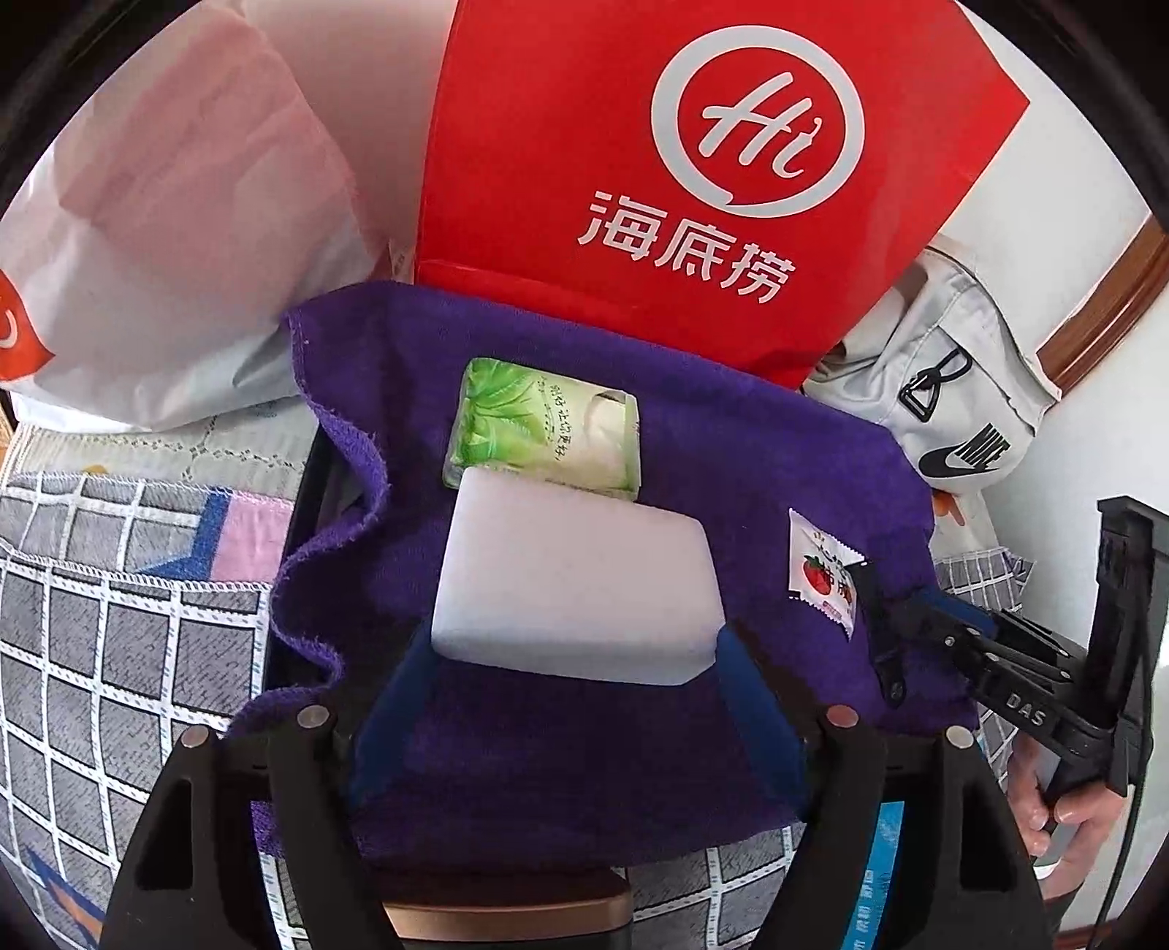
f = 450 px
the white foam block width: 5.3 cm
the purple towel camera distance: 13.3 cm
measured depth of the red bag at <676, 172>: 12.9 cm
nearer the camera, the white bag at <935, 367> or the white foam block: The white foam block
